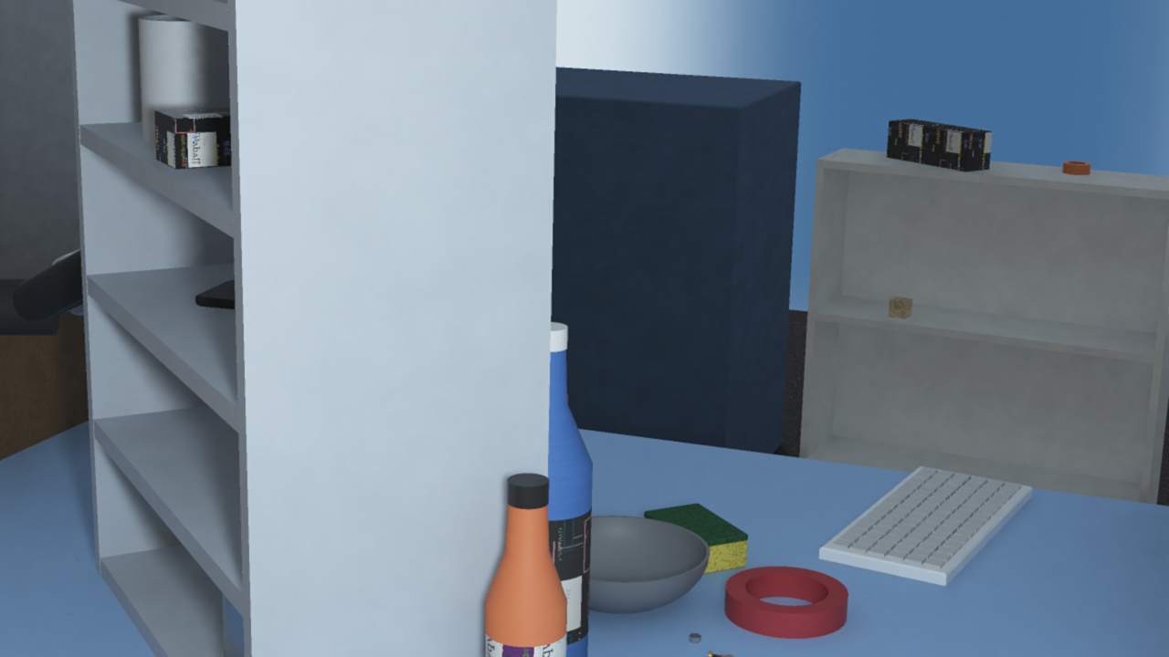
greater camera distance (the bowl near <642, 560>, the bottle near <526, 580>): bowl
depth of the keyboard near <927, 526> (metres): 1.79
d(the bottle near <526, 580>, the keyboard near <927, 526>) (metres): 0.67
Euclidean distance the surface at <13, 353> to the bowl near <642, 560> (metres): 0.78
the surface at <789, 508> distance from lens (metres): 1.88
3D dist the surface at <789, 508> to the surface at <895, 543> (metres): 0.17
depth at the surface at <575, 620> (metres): 1.44
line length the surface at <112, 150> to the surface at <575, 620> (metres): 0.55
